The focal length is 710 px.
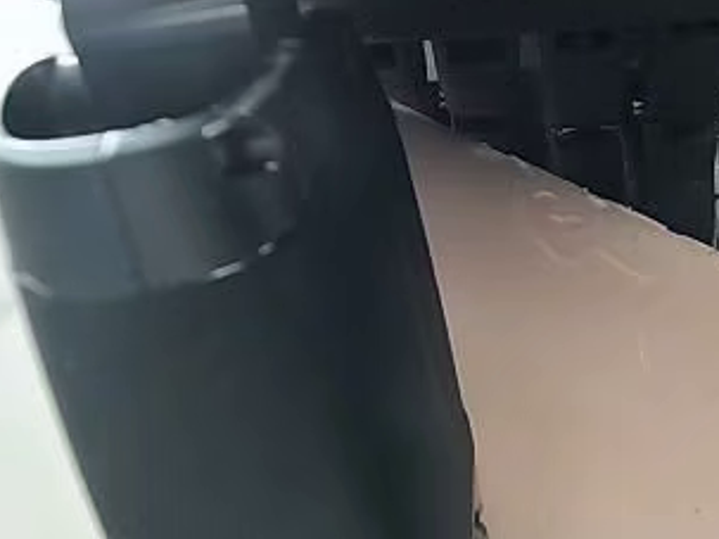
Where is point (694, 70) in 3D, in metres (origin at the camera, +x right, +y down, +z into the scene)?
(0.058, -0.035, 0.114)

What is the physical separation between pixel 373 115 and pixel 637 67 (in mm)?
70

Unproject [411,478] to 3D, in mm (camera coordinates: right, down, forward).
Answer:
(5, 20, 70)

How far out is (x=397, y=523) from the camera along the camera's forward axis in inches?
2.73

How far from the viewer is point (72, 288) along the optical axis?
2.23 inches

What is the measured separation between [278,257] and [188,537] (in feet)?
0.088

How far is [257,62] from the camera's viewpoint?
0.056 metres

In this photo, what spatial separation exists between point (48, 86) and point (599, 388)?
0.080m

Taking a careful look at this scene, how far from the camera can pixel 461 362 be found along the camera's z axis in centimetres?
10.1

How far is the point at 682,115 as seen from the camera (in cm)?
12.1

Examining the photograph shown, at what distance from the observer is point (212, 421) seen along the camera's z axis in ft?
0.199

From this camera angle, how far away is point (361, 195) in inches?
2.42

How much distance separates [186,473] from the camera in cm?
6.3

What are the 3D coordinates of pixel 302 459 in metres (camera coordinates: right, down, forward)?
(-0.004, 0.016, 0.063)

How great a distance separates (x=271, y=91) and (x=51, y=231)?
0.060 ft

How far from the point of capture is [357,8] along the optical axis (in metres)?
0.061

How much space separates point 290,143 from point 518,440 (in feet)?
0.221
